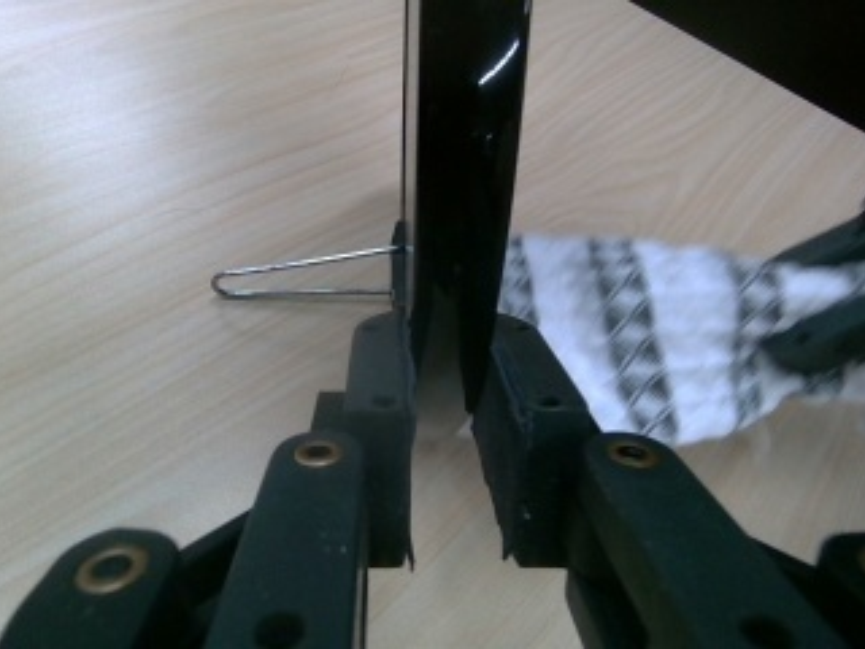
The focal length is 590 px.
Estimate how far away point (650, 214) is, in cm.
31.5
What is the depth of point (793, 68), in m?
0.47
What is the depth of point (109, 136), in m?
0.27
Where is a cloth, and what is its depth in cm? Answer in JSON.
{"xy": [652, 315], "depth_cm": 17.6}
